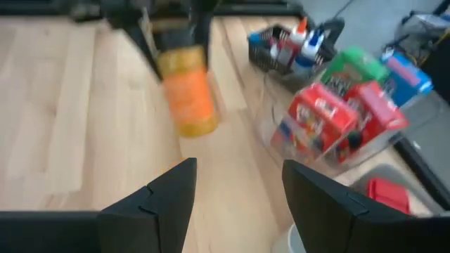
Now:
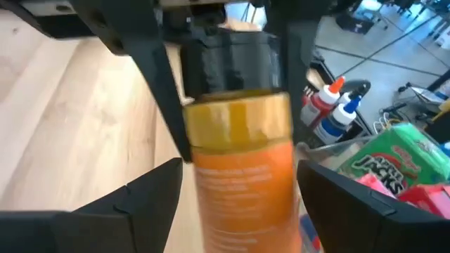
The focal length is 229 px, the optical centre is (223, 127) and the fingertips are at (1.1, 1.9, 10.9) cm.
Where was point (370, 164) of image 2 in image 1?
[332, 81]
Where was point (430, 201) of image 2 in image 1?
[359, 92]
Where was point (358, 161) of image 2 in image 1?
[325, 82]
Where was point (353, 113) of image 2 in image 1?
[316, 46]
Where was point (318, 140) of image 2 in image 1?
[295, 73]
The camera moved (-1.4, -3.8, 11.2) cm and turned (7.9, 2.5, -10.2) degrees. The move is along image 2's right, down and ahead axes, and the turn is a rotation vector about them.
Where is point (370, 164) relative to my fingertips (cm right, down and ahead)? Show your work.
In image 1: (332, 81)
Lens distortion: small
Without the rotation = (332, 81) rotated by (-7.9, -2.5, 10.2) degrees = (322, 132)
Disparity in x = 322 - 370 = -48 px
Pixels from centre = 322 - 223 = 99 px
Depth = (focal length * move right - pixels from centre * move ahead) / disparity = (229 * (-1.4) - 99 * 11.2) / (-48) = (-320.6 - 1108.8) / (-48) = -1429.4 / (-48) = 29.8 cm
Right of the camera: about 19.3 cm
Down from the camera: about 4.8 cm
From the fingertips = (right, down, depth) - fingertips = (19.3, 4.8, 29.8) - (1.1, 1.9, 10.9) = (18.2, 2.9, 18.9) cm
Between the fingers? no
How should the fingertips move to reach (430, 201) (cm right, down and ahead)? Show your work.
In image 1: (359, 92)
Lens distortion: small
Without the rotation = (359, 92) rotated by (-7.9, -2.5, 10.2) degrees = (346, 147)
Disparity in x = 346 - 430 = -84 px
Pixels from centre = 346 - 223 = 123 px
Depth = (focal length * move right - pixels from centre * move ahead) / disparity = (229 * (-1.4) - 123 * 11.2) / (-84) = (-320.6 - 1377.6) / (-84) = -1698.2 / (-84) = 20.2 cm
Right of the camera: about 18.5 cm
Down from the camera: about 6.6 cm
From the fingertips = (right, down, depth) - fingertips = (18.5, 6.6, 20.2) - (1.1, 1.9, 10.9) = (17.4, 4.7, 9.3) cm
Between the fingers? no
